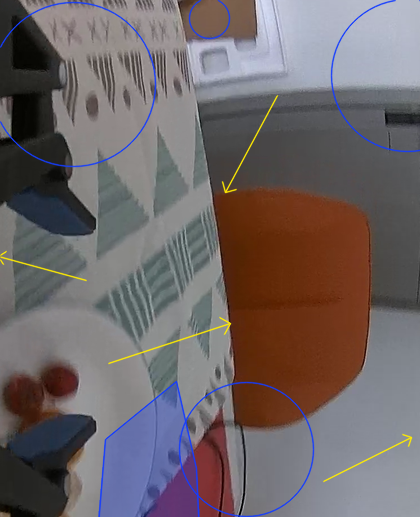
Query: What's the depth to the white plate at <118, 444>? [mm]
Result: The white plate at <118, 444> is at a depth of 295 millimeters.
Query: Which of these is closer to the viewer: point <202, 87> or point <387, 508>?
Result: Of point <202, 87> and point <387, 508>, the camera is closer to point <387, 508>.
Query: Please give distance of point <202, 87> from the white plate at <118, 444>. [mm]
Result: The distance separating point <202, 87> and the white plate at <118, 444> is roughly 1591 millimeters.
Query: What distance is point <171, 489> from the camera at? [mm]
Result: The depth of point <171, 489> is 423 millimeters.
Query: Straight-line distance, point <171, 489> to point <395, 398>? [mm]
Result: Taking depth into account, point <171, 489> and point <395, 398> are 974 millimeters apart.
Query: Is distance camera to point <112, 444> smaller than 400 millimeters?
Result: Yep.
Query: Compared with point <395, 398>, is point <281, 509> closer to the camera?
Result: Yep.
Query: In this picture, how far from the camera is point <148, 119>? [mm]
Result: The camera sees point <148, 119> at a depth of 363 millimeters.
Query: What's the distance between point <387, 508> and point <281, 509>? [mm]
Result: distance from point <387, 508> to point <281, 509> is roughly 260 millimeters
